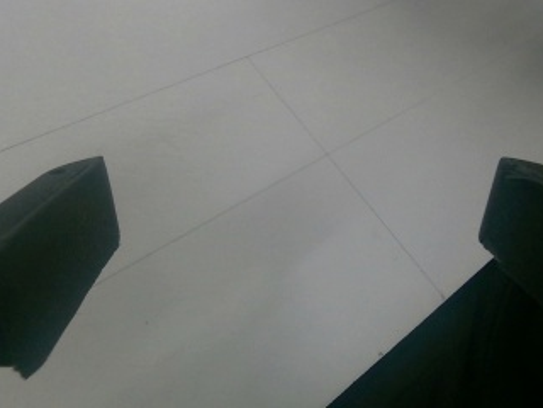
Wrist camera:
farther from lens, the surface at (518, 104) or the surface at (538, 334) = The surface at (518, 104)
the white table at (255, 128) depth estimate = 23.2 centimetres
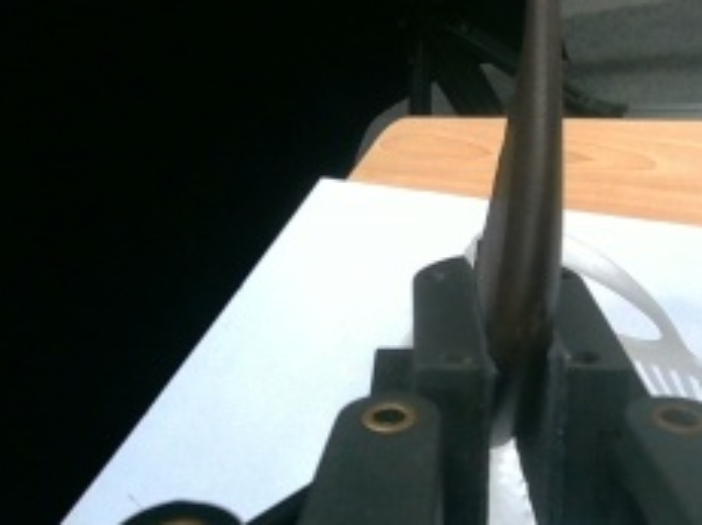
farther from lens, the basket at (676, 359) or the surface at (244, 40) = The surface at (244, 40)
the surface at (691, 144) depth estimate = 39.7 centimetres
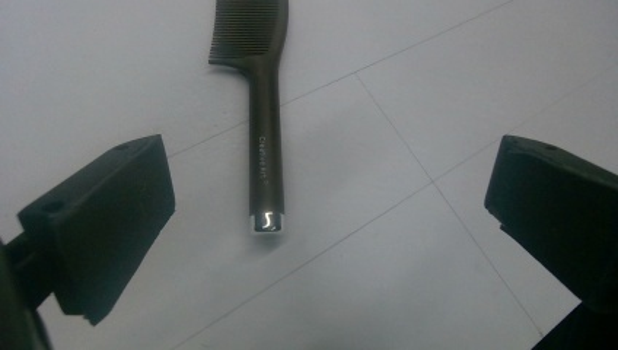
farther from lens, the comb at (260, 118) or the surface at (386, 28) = The surface at (386, 28)
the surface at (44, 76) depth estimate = 19.2 centimetres
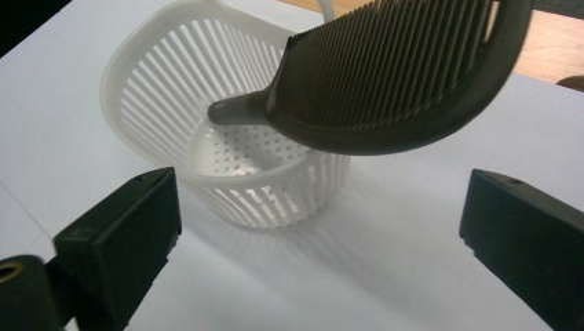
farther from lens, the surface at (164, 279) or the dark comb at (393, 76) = The surface at (164, 279)
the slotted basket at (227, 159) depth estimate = 23.4 centimetres
